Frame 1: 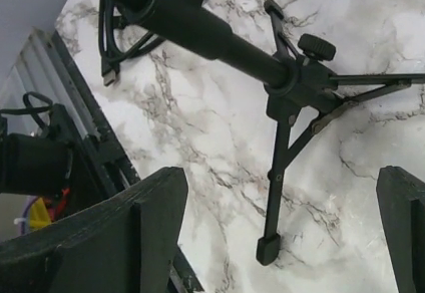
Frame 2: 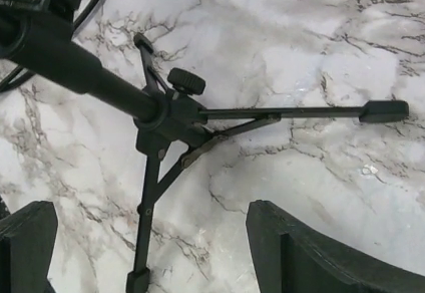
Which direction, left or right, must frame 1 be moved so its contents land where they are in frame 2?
Left
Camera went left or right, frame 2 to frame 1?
Left
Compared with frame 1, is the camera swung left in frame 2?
No
